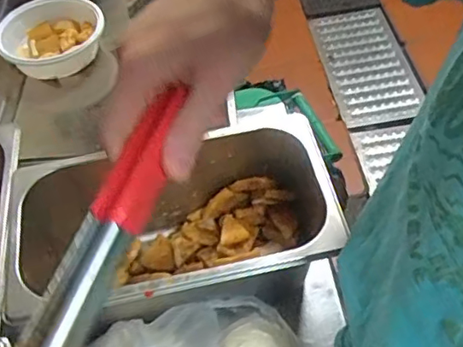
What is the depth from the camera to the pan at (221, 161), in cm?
60.8
